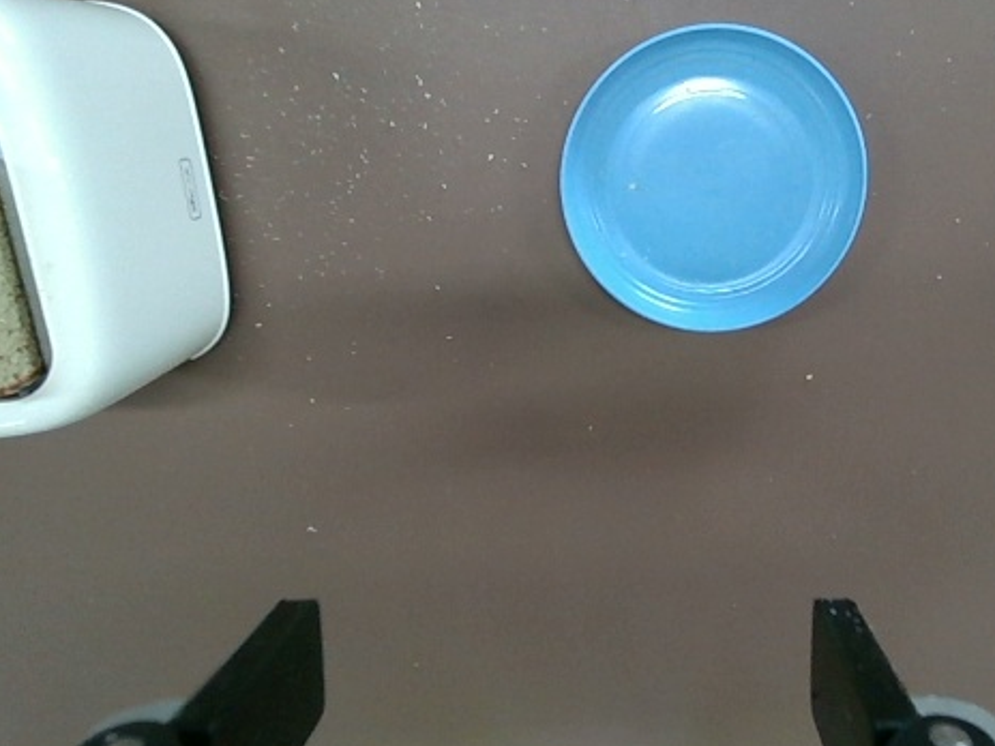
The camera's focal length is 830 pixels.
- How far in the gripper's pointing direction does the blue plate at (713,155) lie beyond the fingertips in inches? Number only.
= 15.7
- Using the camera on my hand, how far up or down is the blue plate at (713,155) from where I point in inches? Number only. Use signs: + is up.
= 4.9
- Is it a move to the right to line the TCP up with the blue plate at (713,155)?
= yes
